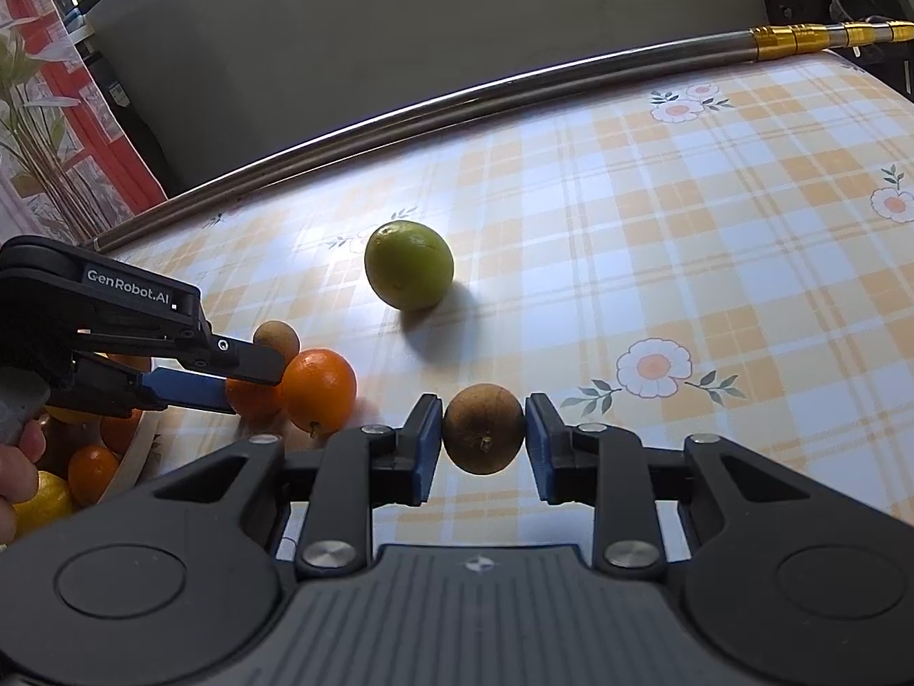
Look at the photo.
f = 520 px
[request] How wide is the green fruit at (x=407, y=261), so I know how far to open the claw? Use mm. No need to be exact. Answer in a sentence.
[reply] A gripper closing on the green fruit at (x=407, y=261) needs an opening of about 45 mm.
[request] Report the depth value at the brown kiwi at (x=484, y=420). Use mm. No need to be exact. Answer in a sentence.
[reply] Along the camera's viewing axis, the brown kiwi at (x=484, y=420) is 123 mm out.
